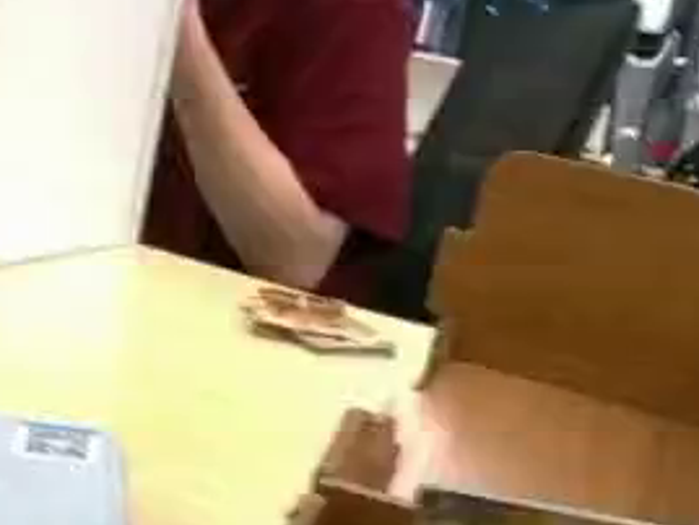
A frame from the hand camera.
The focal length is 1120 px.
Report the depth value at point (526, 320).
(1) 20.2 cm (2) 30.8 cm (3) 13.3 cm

2

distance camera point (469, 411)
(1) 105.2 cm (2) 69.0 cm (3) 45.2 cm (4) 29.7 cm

4

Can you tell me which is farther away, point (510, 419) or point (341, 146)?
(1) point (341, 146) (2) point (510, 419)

1

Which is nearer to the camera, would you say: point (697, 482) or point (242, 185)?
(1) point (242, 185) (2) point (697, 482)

2

